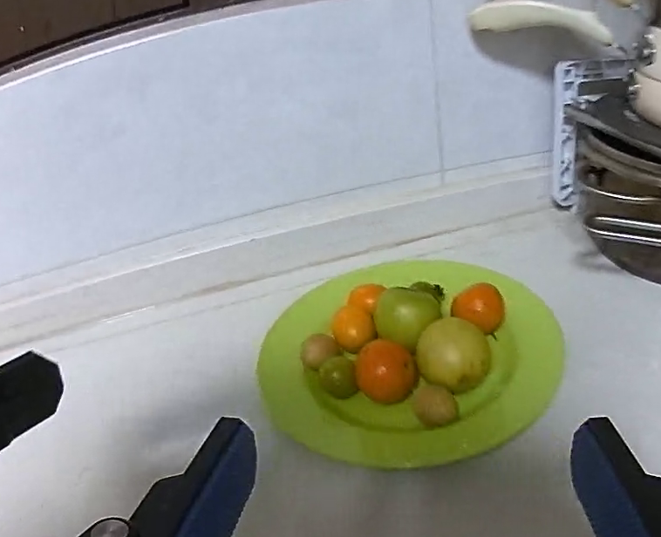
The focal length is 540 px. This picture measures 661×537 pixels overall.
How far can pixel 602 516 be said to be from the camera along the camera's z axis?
8.2cm

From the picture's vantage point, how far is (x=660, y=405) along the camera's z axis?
30.5 centimetres

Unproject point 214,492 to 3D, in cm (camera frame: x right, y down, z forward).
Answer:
(-2.2, 4.0, 8.9)

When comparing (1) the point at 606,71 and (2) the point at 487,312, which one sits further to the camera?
(1) the point at 606,71

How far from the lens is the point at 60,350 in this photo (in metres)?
0.481

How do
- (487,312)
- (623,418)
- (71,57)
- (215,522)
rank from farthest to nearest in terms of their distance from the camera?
(71,57)
(487,312)
(623,418)
(215,522)

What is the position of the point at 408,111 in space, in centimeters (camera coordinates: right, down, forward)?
(7.2, -15.1, 49.5)

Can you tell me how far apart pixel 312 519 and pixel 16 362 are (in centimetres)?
22.1

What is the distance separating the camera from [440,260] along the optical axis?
1.669 feet

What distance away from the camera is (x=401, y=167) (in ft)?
1.714

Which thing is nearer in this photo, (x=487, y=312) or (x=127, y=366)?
(x=487, y=312)

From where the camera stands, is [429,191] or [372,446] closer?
[372,446]

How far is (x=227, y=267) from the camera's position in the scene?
51.7cm

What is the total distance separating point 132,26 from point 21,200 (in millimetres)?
195

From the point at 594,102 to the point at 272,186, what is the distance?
1.073 feet

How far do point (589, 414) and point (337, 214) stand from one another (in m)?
0.302

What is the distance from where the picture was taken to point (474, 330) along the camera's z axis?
0.341 m

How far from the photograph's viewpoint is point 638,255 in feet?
1.360

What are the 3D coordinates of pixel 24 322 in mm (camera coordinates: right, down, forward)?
(-322, 54, 494)

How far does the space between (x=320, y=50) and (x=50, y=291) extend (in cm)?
35.0

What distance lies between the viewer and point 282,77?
1.496 feet

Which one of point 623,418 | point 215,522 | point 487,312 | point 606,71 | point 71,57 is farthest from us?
point 606,71

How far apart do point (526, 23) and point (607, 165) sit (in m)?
0.146
